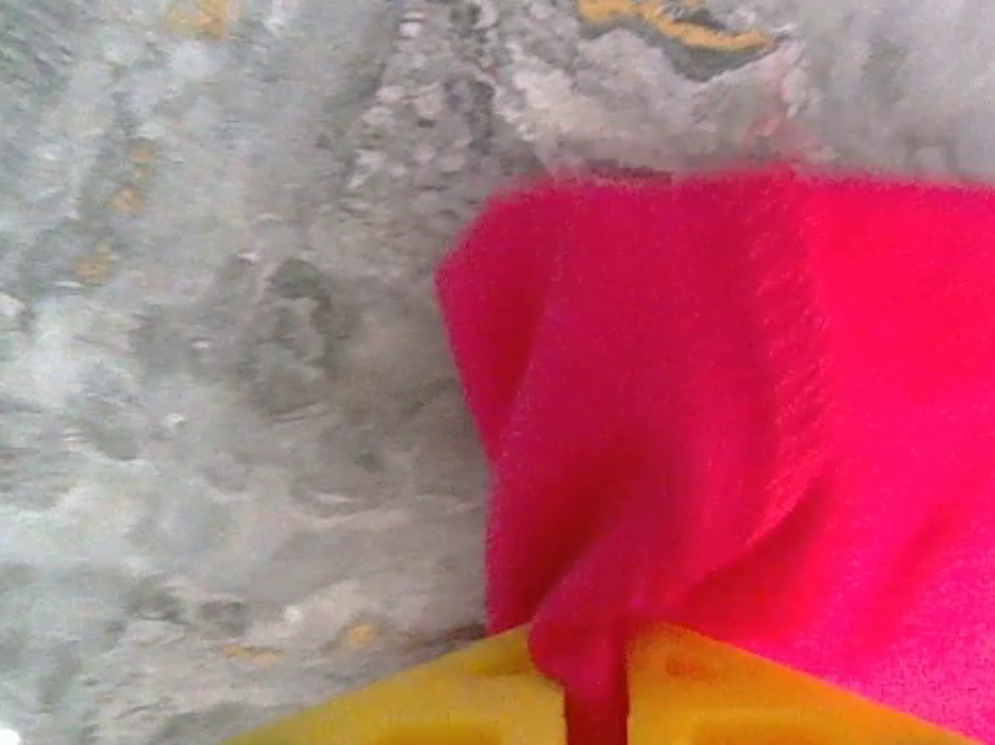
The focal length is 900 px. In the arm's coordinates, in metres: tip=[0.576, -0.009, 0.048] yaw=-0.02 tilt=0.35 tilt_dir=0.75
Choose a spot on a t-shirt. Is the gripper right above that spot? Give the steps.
T-shirt: pixel (937, 444)
Going straight down, the gripper lands at: (548, 567)
Gap right in the image: about 0.049 m
Gap up in the image: about 0.015 m
Image right, in the arm's axes = (cos(yaw), sin(yaw)) = (cos(-0.02), sin(-0.02)) = (1.000, -0.020)
Image up, in the arm's axes = (-sin(yaw), cos(yaw)) = (0.020, 1.000)
Move = gap right * image right + gap up * image up = 0.049 * (1.000, -0.020) + 0.015 * (0.020, 1.000) = (0.049, 0.014) m
Goal = tip + move = (0.576, -0.009) + (0.049, 0.014) = (0.625, 0.005) m
Length of the move = sqrt(0.049^2 + 0.014^2) = 0.051 m
Lined up (within 0.02 m)? 0.051 >= 0.02, so no
